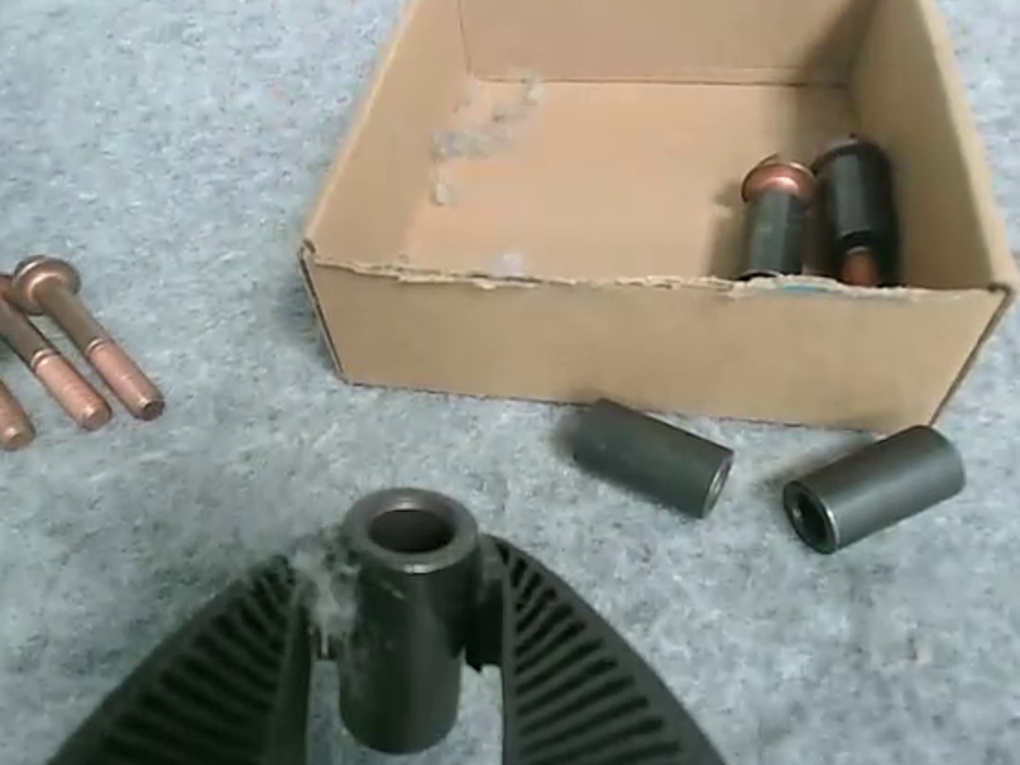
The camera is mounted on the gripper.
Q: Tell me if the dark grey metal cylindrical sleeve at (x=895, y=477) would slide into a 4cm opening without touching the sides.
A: Yes
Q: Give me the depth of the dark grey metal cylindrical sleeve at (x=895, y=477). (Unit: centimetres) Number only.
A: 18.3
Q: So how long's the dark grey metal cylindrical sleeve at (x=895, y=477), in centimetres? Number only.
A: 3.8
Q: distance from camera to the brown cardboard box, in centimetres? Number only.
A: 26.6
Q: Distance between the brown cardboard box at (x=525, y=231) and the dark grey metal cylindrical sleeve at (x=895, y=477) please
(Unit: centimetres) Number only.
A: 13.1
